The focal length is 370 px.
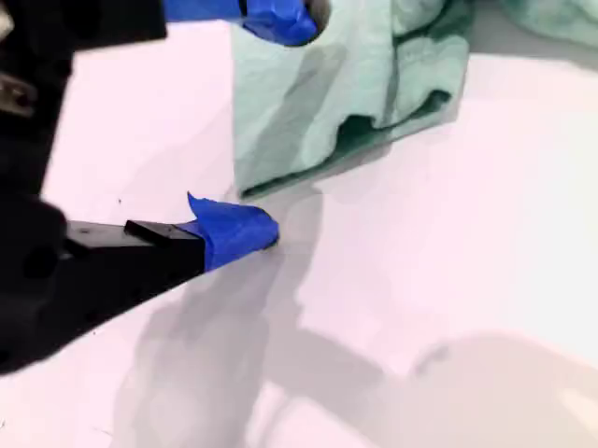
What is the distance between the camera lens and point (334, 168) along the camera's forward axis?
15.9 centimetres
